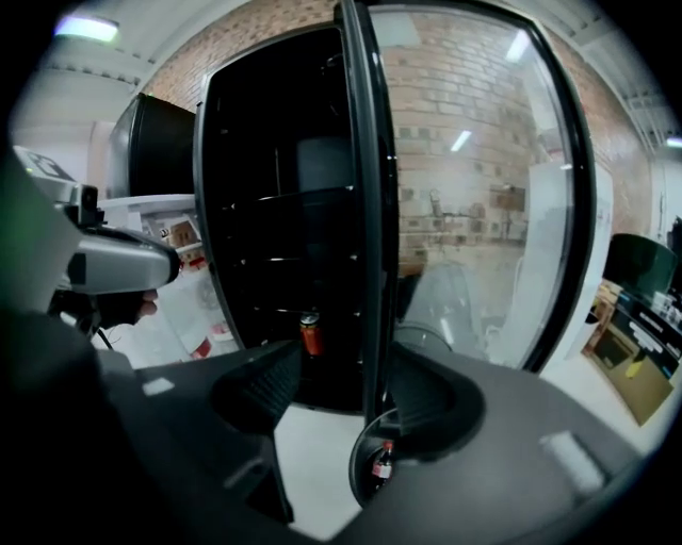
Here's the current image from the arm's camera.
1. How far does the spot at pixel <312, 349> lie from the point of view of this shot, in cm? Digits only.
40.0
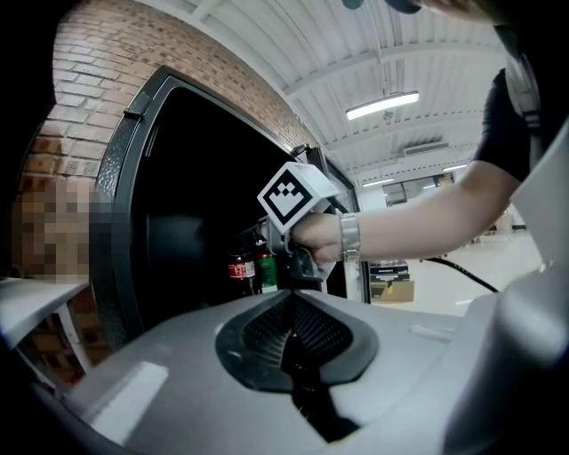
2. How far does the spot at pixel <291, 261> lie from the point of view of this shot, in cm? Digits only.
19.8
